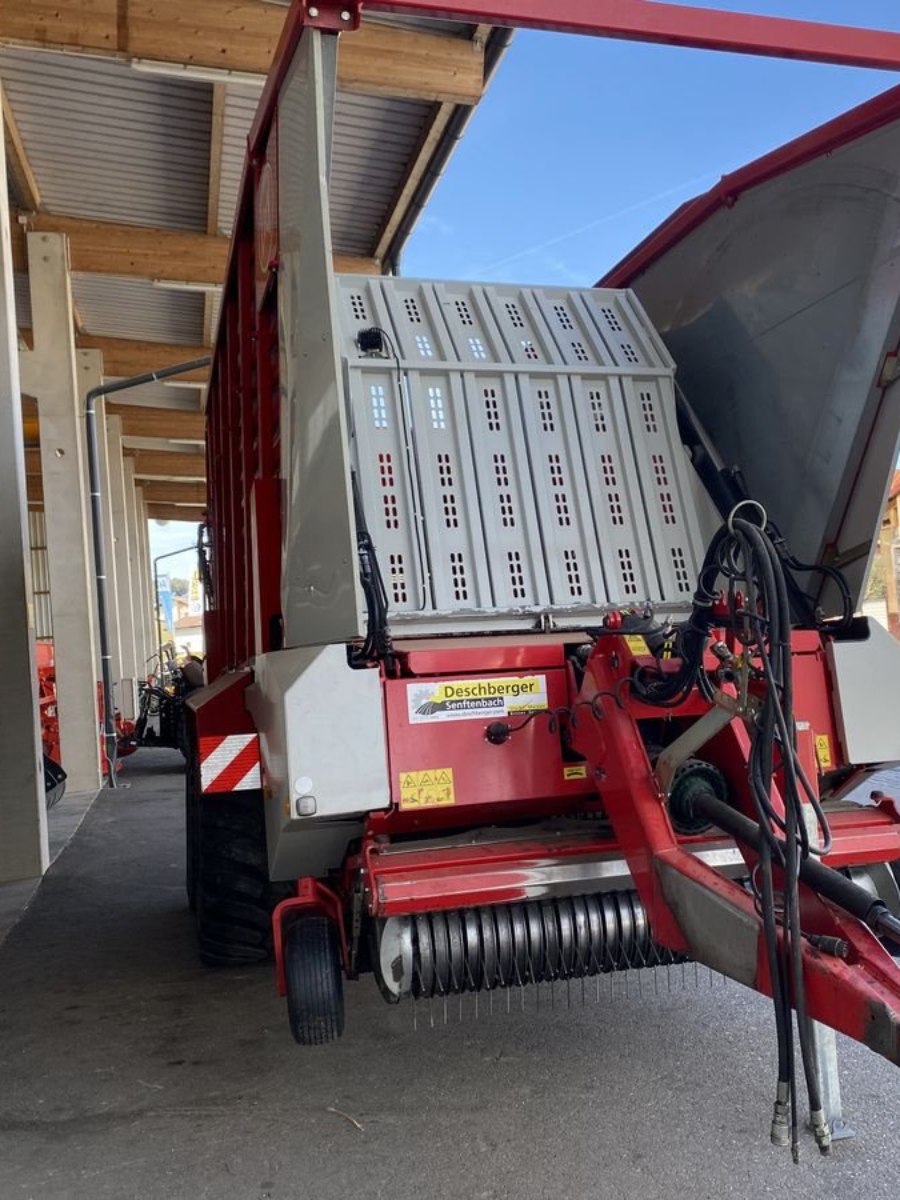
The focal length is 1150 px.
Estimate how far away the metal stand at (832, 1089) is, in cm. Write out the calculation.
Edges: (820, 1022), (840, 1140)
Actual span ~ 27.3 cm
Apparent span = sqrt((840 - 820)**2 + (1140 - 1022)**2) = 120 px
Distance from the camera = focal length * actual span / apparent span = 1150 * 27.3 / 120 = 261.6 cm
